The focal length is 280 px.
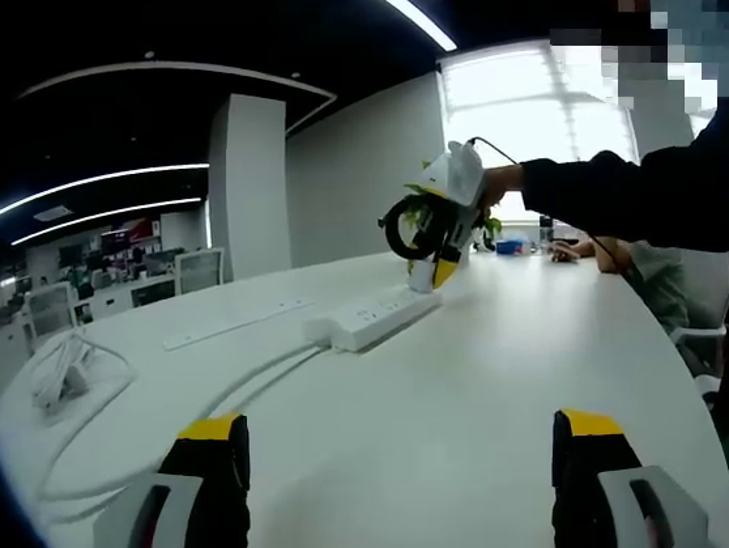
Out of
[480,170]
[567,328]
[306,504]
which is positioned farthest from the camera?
[480,170]

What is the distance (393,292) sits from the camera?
41.4 centimetres

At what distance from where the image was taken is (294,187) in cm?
414.4

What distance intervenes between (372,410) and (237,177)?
3503 mm

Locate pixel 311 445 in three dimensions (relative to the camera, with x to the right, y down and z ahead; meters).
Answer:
(-0.038, 0.111, 0.155)

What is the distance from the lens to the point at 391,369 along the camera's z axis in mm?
250

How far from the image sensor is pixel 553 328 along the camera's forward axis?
0.917 feet

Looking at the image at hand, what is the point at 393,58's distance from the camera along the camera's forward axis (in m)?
2.337

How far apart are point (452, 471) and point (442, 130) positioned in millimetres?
2761

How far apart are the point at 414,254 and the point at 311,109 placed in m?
4.076

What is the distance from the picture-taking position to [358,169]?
314.6 centimetres

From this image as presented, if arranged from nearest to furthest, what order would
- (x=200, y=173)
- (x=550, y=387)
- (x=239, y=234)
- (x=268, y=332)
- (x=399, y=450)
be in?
1. (x=399, y=450)
2. (x=550, y=387)
3. (x=268, y=332)
4. (x=239, y=234)
5. (x=200, y=173)

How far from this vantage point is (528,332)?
0.923 feet

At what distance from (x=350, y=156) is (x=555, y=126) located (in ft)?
7.671

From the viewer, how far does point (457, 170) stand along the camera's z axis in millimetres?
326

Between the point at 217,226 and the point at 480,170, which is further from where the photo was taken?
the point at 217,226

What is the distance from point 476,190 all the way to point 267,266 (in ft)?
11.501

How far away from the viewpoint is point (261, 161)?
3.253 meters

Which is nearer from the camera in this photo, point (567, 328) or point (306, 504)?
point (306, 504)

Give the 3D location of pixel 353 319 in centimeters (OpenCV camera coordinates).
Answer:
(-1.3, 5.3, 31.9)

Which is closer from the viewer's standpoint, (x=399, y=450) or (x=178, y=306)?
(x=399, y=450)

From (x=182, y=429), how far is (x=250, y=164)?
3586 mm

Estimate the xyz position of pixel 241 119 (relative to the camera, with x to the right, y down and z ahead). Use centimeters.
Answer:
(-160.9, -194.9, 286.7)
